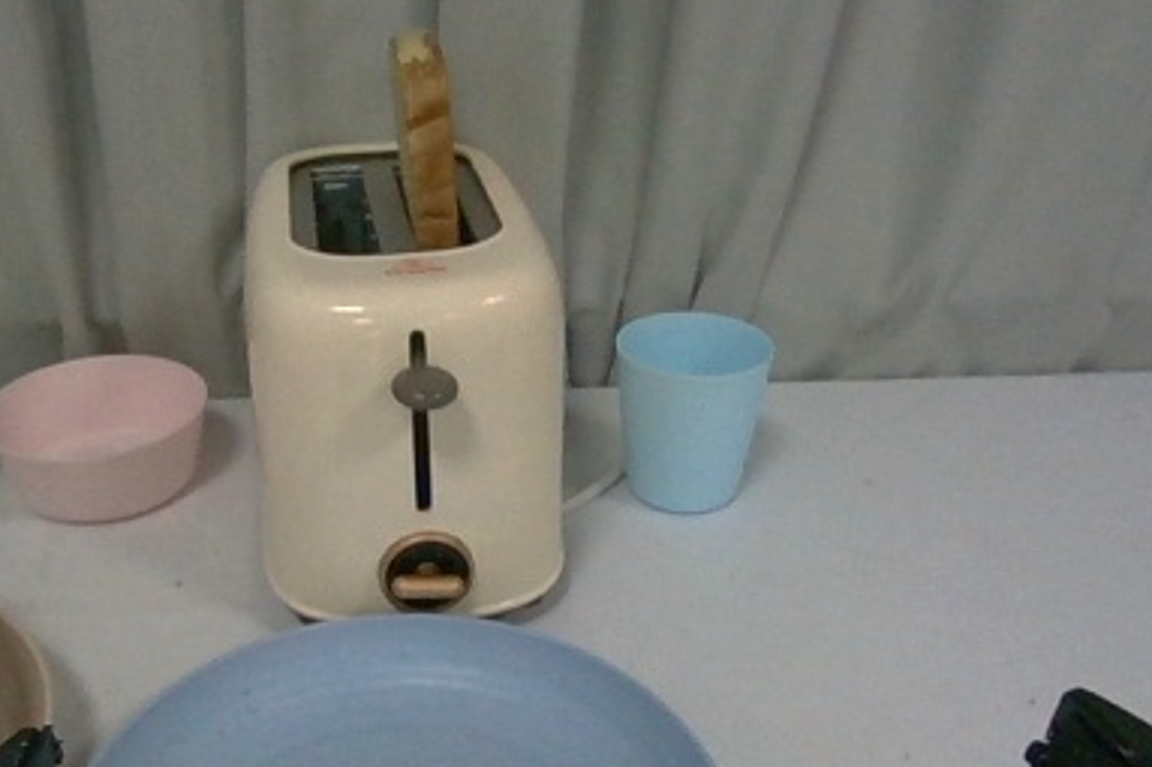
Prompt: Check whether the toaster seen at (x=410, y=368) measures more than 30 cm from side to side. (yes/no)
Response: no

